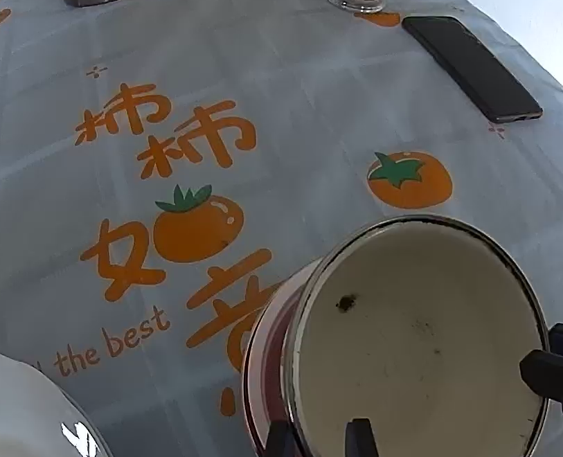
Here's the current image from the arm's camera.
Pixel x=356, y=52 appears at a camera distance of 37 centimeters.
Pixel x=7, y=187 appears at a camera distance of 28 centimeters.
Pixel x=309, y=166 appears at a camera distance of 29 centimeters.
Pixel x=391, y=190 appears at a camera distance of 29 centimeters.
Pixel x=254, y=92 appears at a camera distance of 33 centimeters.
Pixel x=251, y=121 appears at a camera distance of 31 centimeters.
